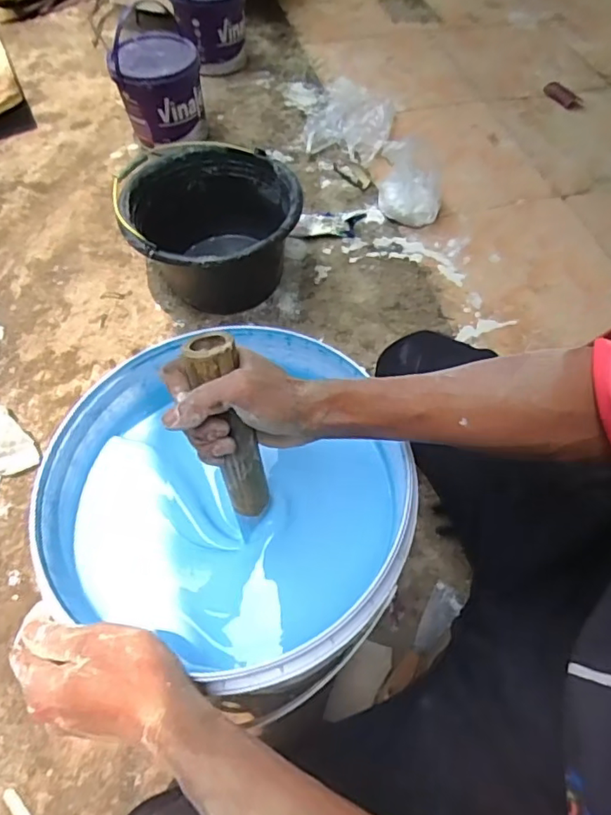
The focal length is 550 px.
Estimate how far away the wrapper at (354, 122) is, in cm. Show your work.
Edge pixels: (345, 78), (310, 154)
Physical size: about 21.1 cm
Size in pixels = sqrt((345 - 310)^2 + (154 - 78)^2) = 84 px
Distance from the camera = focal length * physical size / size in pixels = 550 * 21.1 / 84 = 138.2 cm
